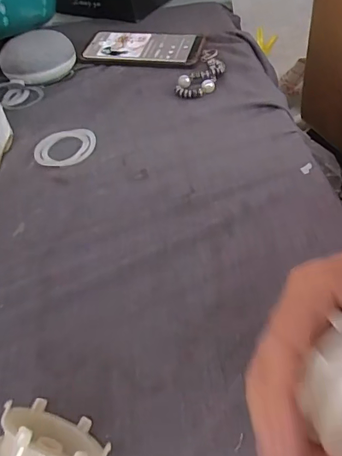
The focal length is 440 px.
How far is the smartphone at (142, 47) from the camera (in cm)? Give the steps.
Opposite edges: (85, 47), (201, 52)
True size across the line of sight: about 16.5 cm
Size in pixels = sqrt((201 - 85)^2 + (52 - 47)^2) = 116 px
Distance from the camera = focal length * true size / size in pixels = 440 * 16.5 / 116 = 62.6 cm
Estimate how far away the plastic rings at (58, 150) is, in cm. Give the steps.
Opposite edges: (33, 155), (96, 142)
True size across the line of sight: about 7.0 cm
Size in pixels = sqrt((96 - 33)^2 + (155 - 142)^2) = 64 px
Distance from the camera = focal length * true size / size in pixels = 440 * 7.0 / 64 = 48.1 cm
